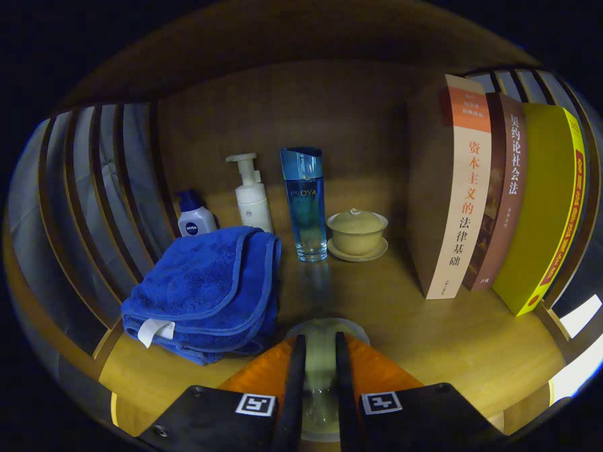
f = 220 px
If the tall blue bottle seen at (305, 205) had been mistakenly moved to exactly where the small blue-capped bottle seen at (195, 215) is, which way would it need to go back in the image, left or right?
right
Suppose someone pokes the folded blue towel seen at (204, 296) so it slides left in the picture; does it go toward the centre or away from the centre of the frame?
away from the centre
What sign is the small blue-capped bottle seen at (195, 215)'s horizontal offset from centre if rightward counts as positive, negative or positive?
negative
